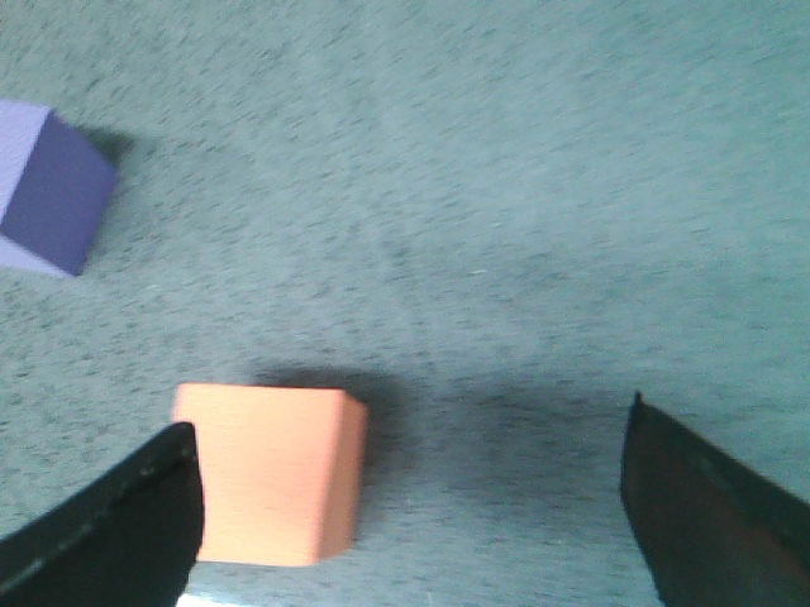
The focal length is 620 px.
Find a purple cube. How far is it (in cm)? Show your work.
Location: (57, 182)
Opposite edges: (58, 119), (58, 275)
Size in pixels = 275 − 119 = 156 px
Real size ≈ 7.1 cm
Distance from the camera = focal length × real size / size in pixels = 620 × 7.1 / 156 = 28.2 cm
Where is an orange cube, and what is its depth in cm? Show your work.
Location: (280, 449)
Opposite edges: (264, 564), (271, 387)
Size in pixels = √((271 − 264)² + (564 − 387)²) = 177 px
Real size ≈ 5.9 cm
Distance from the camera = focal length × real size / size in pixels = 620 × 5.9 / 177 = 20.7 cm
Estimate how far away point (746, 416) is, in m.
0.27
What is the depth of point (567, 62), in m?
0.33
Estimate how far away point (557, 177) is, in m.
0.31
